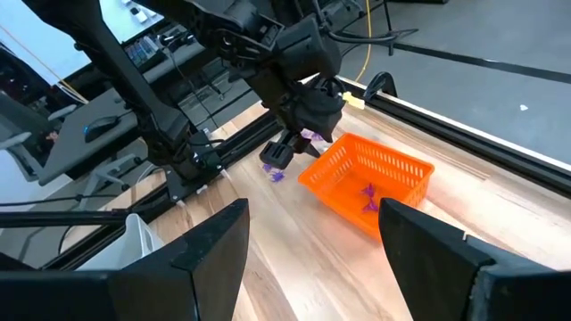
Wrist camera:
Input: Robot, how far forward along the tool axis is the basket @ (359, 165) from your fingertips? Give it in mm. Leave out the unit.
Output: 334
Input: Where is the basket @ (359, 165) left-right relative to the gripper fingers, and how far? Give it in mm. Leave out the unit. Use signs: + is right.
Output: +99
